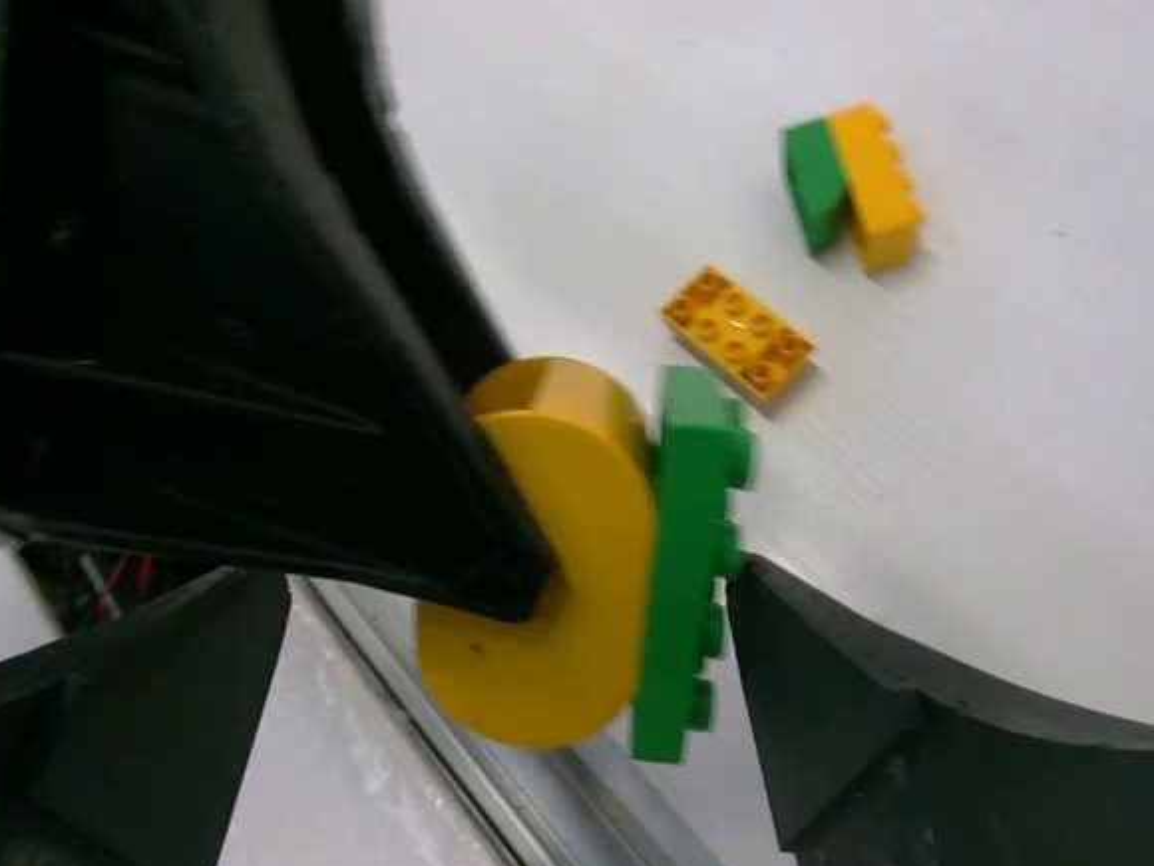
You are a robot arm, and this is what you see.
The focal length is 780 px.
Which of the two gets the larger horizontal pixel coordinate, the green lego at [705, 442] or the large yellow lego at [886, 214]?
A. the large yellow lego
B. the green lego
Answer: A.
Switching this landscape shot to portrait by rotating it 90 degrees to the right, is the large yellow lego at [886, 214] below or above the green lego at [705, 442]?
A. above
B. below
Answer: B.
A helper must lay a rope straight from the camera to one object. Which requires the shortest rope, the green lego at [705, 442] or the large yellow lego at [886, 214]?
A. the green lego
B. the large yellow lego
Answer: A.
